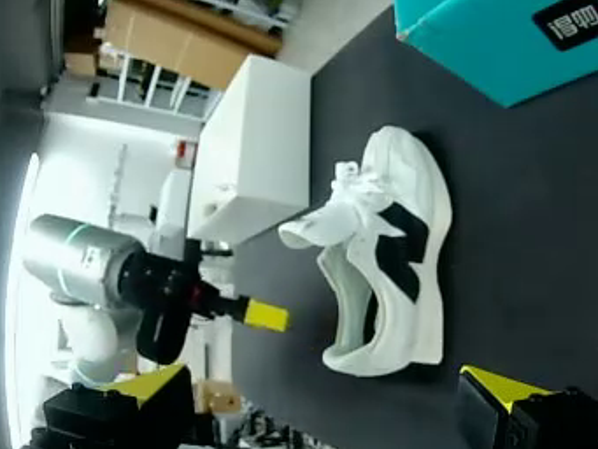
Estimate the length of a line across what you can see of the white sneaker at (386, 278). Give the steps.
True span ~ 23.2 cm
Opposite edges: (346, 164), (416, 361)
Apparent span = sqrt((416 - 346)**2 + (361 - 164)**2) = 209 px
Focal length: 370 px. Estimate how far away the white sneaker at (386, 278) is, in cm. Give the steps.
Depth = focal length * true span / apparent span = 370 * 23.2 / 209 = 41.1 cm
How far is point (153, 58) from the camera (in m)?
3.20
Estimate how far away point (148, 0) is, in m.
2.56
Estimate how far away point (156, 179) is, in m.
4.56
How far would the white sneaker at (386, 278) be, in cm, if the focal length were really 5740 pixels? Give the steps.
Depth = focal length * true span / apparent span = 5740 * 23.2 / 209 = 637.2 cm
